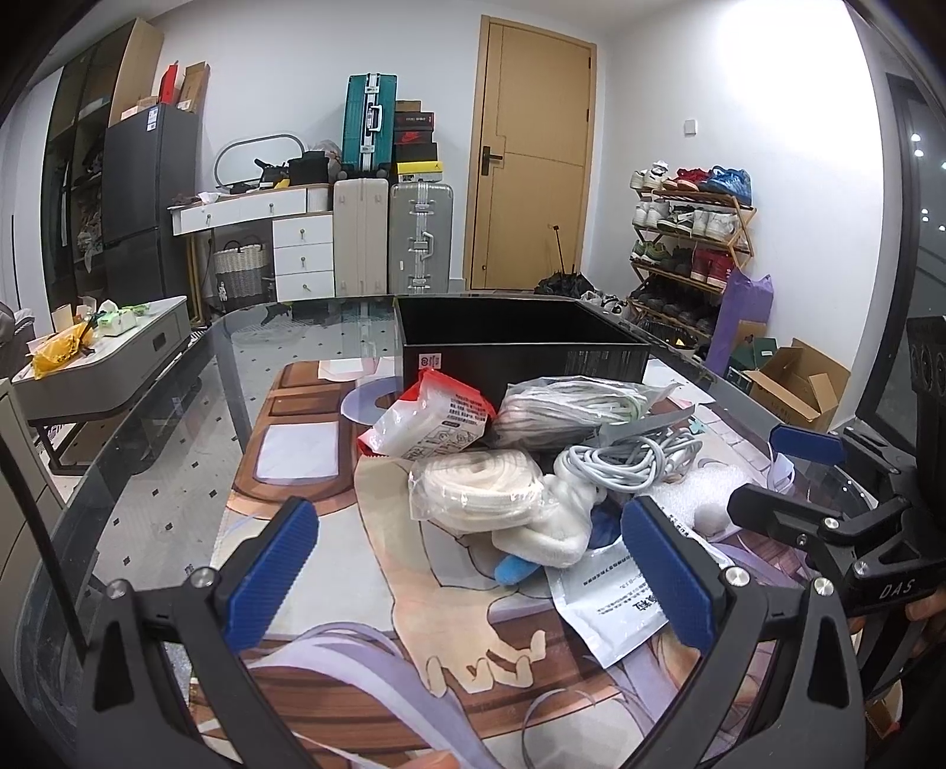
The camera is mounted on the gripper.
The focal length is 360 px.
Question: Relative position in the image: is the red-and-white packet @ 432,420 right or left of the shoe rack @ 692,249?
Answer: Left.

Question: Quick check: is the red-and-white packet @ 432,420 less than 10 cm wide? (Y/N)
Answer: Y.

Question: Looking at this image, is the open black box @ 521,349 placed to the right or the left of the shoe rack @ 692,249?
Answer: Left.

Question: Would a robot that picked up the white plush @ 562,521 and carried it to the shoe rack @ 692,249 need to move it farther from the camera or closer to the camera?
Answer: Farther.

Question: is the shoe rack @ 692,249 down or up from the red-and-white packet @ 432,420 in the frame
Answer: Up.

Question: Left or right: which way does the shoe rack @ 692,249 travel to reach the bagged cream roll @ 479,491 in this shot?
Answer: Left.

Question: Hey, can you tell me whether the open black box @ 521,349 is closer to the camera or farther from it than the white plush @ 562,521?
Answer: Farther.

